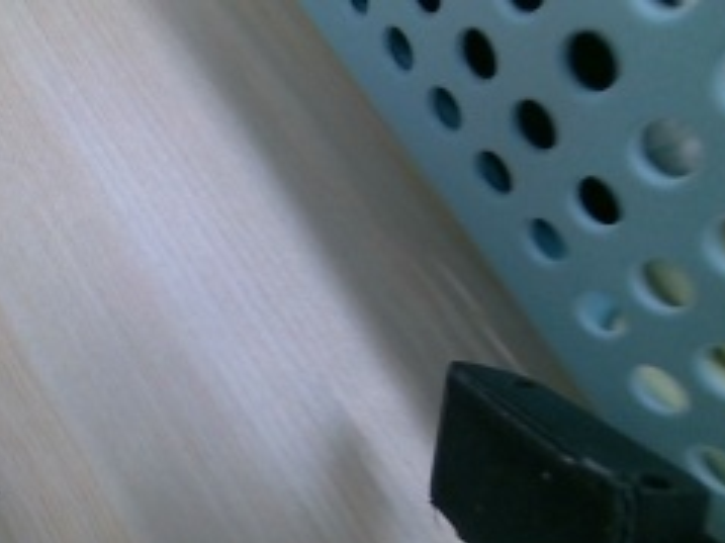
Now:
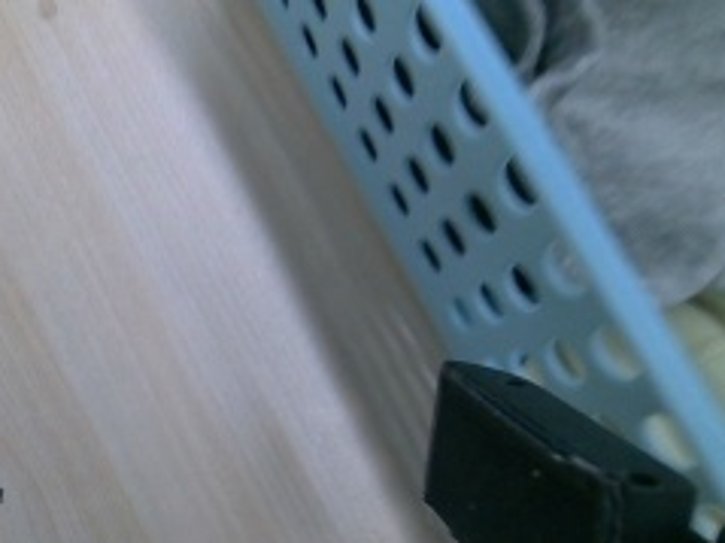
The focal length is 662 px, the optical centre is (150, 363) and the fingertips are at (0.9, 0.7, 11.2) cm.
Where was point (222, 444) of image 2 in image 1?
[237, 437]
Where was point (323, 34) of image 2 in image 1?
out of view
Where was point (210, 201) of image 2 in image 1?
[206, 150]
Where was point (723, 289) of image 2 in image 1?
out of view
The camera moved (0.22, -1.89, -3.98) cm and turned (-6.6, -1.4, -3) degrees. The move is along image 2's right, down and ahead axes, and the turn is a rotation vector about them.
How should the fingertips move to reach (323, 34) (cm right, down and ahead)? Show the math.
Same point in image 1: out of view, so can't triangulate
Estimated depth ≈ 14.7 cm
Right of the camera = (x - centre x) * depth / focal length = (323 - 150) * 14.7 / 662 = 3.8 cm
Down from the camera = (y - centre y) * depth / focal length = (34 - 363) * 14.7 / 662 = -7.3 cm
From the fingertips = (right, down, depth) - fingertips = (3.8, -7.3, 14.7) - (0.9, 0.7, 11.2) = (2.9, -8.0, 3.5) cm
Between the fingers? no
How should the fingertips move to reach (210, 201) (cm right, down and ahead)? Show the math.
Same point in image 1: (206, 150)
Lens distortion: small
With the camera's turn undone = (206, 150) rotated by (6.6, 1.4, 3) degrees = (239, 65)
Shift in y = 65 - 201 = -136 px
Pixels from centre = 65 - 363 = -298 px
Depth = (focal length * move down - pixels from centre * move ahead) / shift = (662 * (-1.89) - (-298) * (-3.98)) / (-136) = (-1251.18 - 1186.04) / (-136) = -2437.22 / (-136) = 17.9 cm
Right of the camera = (x - centre x) * depth / focal length = (210 - 150) * 17.9 / 662 = 1.6 cm
Down from the camera = (y - centre y) * depth / focal length = (201 - 363) * 17.9 / 662 = -4.4 cm
From the fingertips = (right, down, depth) - fingertips = (1.6, -4.4, 17.9) - (0.9, 0.7, 11.2) = (0.7, -5.1, 6.7) cm
Between the fingers? no
